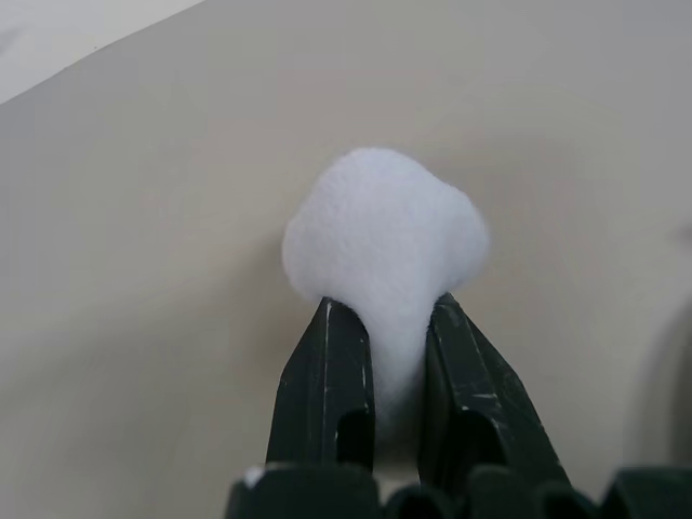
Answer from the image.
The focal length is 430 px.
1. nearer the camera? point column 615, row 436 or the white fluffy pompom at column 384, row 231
white fluffy pompom at column 384, row 231
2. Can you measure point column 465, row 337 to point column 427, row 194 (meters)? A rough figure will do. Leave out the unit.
0.03
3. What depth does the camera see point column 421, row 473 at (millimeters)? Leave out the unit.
71
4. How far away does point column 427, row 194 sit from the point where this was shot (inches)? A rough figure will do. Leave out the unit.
3
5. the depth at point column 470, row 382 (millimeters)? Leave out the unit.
63
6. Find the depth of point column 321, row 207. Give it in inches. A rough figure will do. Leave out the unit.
3
